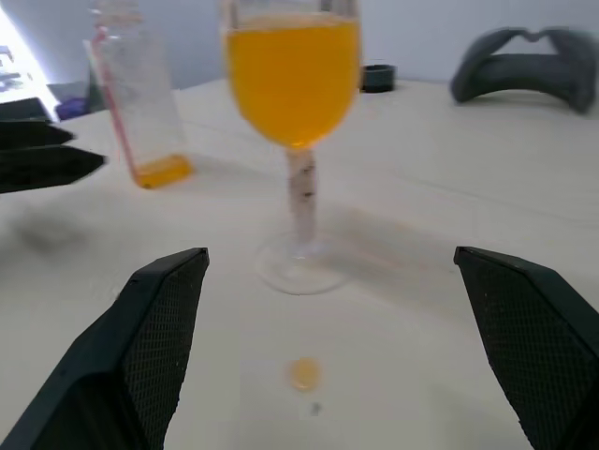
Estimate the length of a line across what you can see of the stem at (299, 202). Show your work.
True size ~ 1.5 cm
Opposite edges: (290, 203), (315, 202)
Size in pixels = sqrt((315 - 290)**2 + (203 - 202)**2) = 25 px
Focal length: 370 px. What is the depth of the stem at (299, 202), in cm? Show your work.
Distance = focal length * true size / size in pixels = 370 * 1.5 / 25 = 22.2 cm
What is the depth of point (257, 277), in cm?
23.6
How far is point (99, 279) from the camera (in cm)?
24.7
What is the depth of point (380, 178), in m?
0.341
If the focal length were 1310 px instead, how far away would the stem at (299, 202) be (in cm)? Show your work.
Distance = focal length * true size / size in pixels = 1310 * 1.5 / 25 = 78.6 cm
